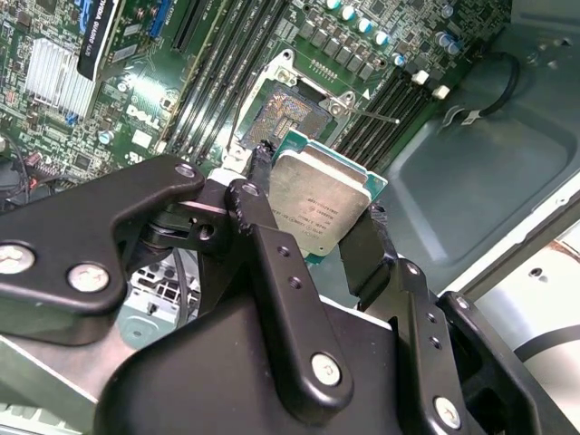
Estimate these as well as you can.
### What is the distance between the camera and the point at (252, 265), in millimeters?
~85 mm

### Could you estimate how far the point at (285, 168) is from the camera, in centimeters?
~13.8 cm

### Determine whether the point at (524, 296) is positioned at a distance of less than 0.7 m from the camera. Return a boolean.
true

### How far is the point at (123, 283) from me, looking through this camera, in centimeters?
~6.5 cm

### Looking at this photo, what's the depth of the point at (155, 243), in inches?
~4.1 in

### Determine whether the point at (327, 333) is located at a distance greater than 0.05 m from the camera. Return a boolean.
true

